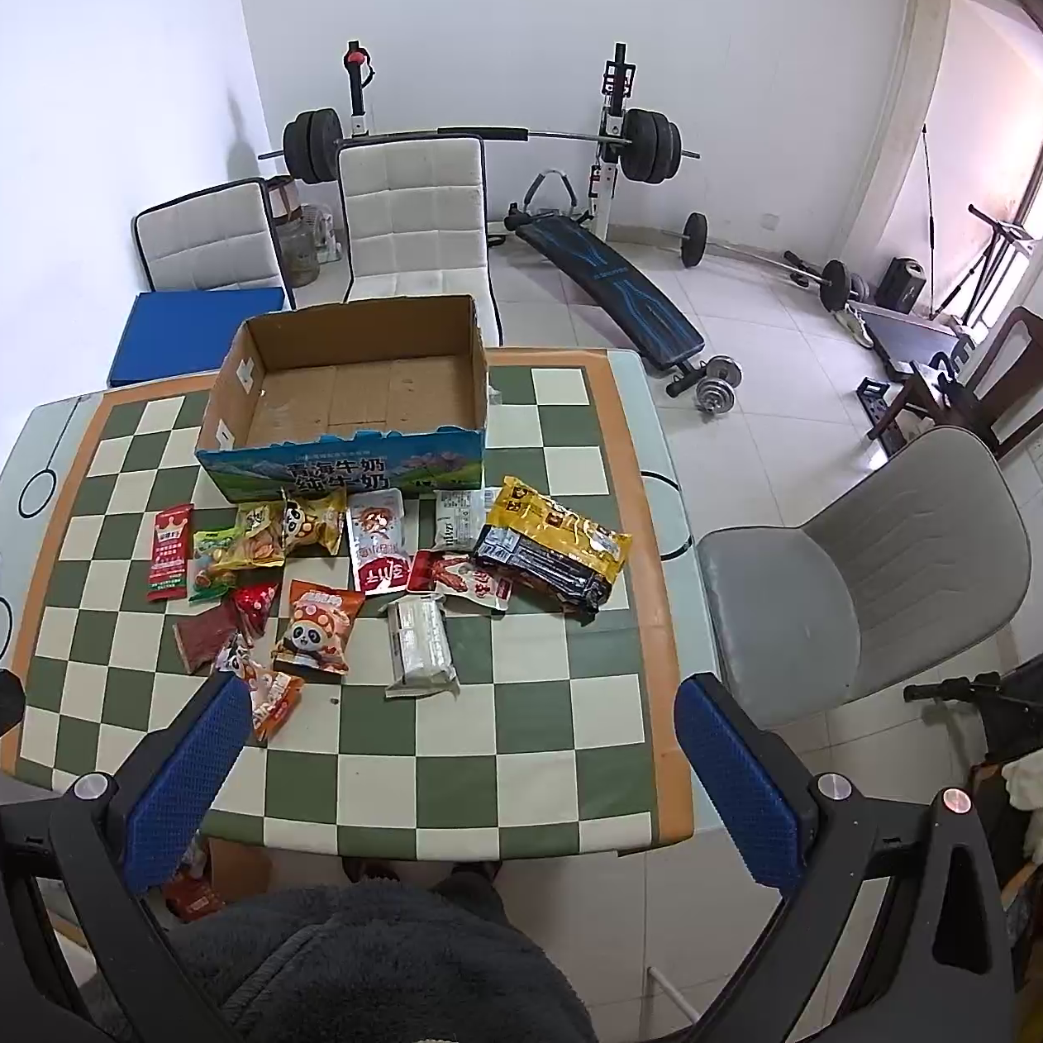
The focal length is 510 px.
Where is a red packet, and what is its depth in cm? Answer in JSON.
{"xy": [169, 555], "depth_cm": 58.2}
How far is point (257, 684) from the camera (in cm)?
48.0
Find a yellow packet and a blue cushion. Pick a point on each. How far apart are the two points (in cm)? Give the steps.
Yellow packet: at (518, 507), depth ≈ 58.3 cm
Blue cushion: at (178, 332), depth ≈ 107.5 cm
Gap across the image ≈ 93.6 cm
Depth gap = 107.5 − 58.3 = 49.2 cm
Distance = √(gap across the image² + depth gap²) = √(93.6² + 49.2²) = 105.7 cm
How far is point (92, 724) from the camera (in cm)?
46.7
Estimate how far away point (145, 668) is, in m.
0.51
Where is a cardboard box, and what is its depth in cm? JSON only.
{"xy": [367, 395], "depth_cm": 70.8}
